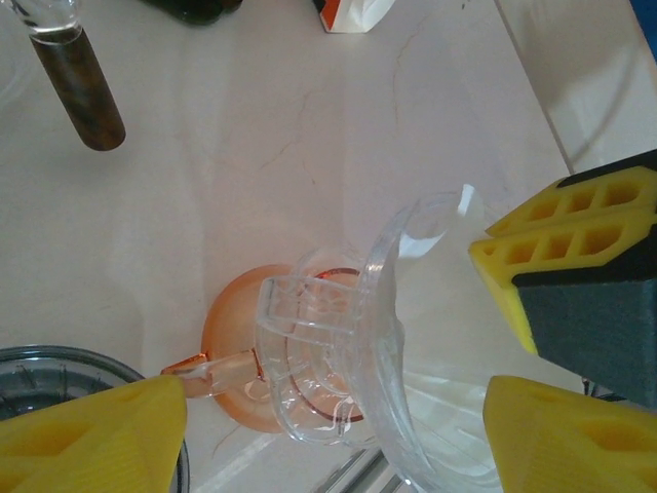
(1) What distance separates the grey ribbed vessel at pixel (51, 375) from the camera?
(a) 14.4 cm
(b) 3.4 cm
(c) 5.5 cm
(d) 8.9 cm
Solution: (a)
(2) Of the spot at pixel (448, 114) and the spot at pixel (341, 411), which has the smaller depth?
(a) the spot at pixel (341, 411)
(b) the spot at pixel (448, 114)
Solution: (a)
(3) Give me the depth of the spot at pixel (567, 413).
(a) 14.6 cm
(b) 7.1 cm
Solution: (b)
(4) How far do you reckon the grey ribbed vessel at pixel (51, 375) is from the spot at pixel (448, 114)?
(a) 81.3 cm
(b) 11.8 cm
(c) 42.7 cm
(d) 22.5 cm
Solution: (c)
